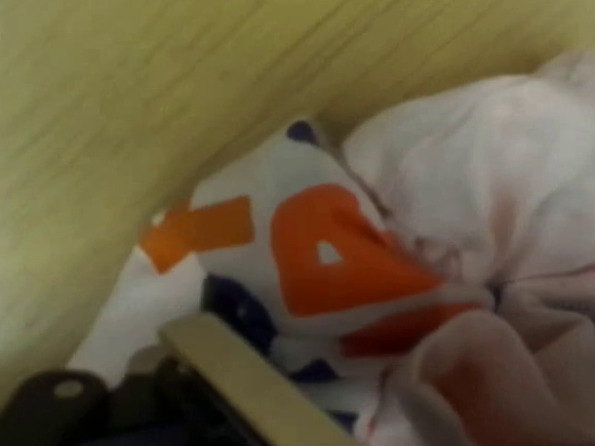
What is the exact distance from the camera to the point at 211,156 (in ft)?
0.54

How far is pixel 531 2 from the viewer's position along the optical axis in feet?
0.49

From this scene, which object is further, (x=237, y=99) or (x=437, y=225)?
(x=237, y=99)

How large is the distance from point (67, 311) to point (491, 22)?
0.377 ft

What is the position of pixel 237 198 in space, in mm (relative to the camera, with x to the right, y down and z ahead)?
(-12, -5, 146)

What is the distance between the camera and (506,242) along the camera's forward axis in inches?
5.49

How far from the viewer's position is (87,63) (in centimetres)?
15.9

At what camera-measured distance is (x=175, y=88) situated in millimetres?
159

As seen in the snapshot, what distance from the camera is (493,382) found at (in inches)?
5.00

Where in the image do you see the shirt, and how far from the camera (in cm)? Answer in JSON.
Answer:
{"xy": [533, 194], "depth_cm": 13.7}

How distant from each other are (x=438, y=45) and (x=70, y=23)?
77 millimetres

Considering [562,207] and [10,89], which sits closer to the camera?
[562,207]

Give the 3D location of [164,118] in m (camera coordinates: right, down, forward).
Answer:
(-0.029, -0.023, 0.161)

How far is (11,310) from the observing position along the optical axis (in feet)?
0.59

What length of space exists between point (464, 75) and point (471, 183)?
0.098 feet

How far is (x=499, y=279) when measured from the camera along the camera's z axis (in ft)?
0.47

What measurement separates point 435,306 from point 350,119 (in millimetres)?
45
